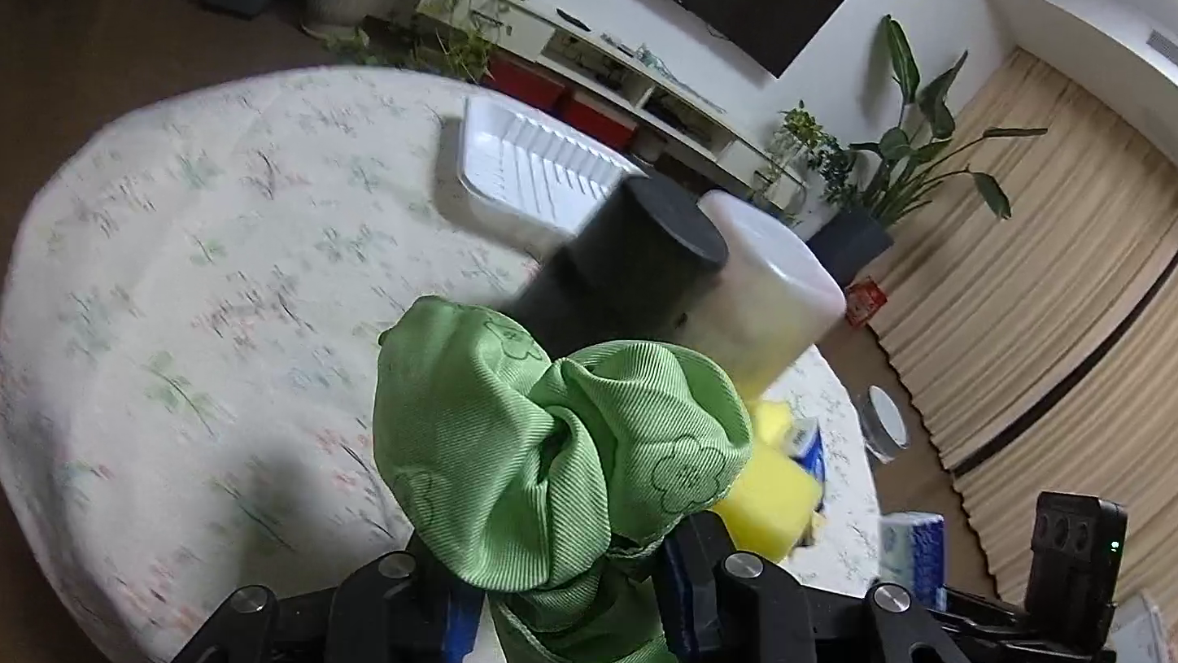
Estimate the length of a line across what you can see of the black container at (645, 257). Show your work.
Actual size ≈ 6.5 cm
Edge pixels: (577, 235), (675, 326)
Size in the image = √((675 − 577)² + (326 − 235)²) = 134 px
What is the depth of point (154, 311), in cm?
15.6
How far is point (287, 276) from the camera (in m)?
0.21
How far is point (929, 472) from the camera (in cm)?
204.1
